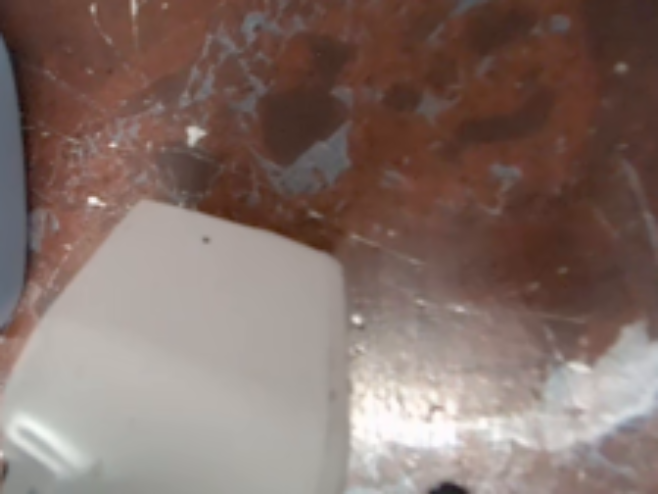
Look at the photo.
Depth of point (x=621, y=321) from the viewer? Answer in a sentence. I'd say 13.6cm.
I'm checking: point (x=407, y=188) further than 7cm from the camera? yes
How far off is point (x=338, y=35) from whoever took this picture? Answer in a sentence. It's roughly 12.7cm from the lens.
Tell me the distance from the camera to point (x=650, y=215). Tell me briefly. Estimated at 12.9cm.
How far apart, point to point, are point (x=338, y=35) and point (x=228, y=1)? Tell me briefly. Roughly 2.2cm in a straight line.
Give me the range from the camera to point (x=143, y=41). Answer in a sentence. I'd say 13.4cm.
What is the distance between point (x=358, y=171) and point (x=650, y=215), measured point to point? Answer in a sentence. The distance is about 4.6cm.
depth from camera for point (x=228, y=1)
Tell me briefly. Roughly 12.9cm from the viewpoint.
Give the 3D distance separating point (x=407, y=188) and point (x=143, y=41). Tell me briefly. Close to 5.9cm.
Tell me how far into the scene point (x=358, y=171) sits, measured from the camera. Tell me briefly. Roughly 13.6cm.
